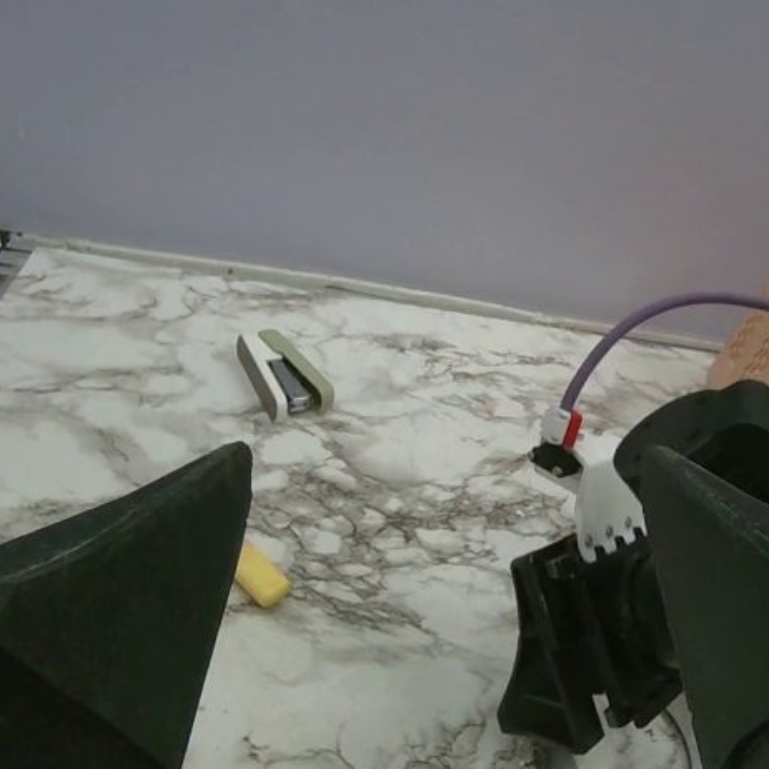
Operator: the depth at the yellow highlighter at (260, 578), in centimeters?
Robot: Depth: 43.2 cm.
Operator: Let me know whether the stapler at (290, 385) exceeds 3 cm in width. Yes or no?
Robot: Yes
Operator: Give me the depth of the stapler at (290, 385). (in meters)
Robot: Looks like 0.577 m.
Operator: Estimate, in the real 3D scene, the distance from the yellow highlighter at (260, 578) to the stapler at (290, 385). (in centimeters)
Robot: roughly 19.4 cm
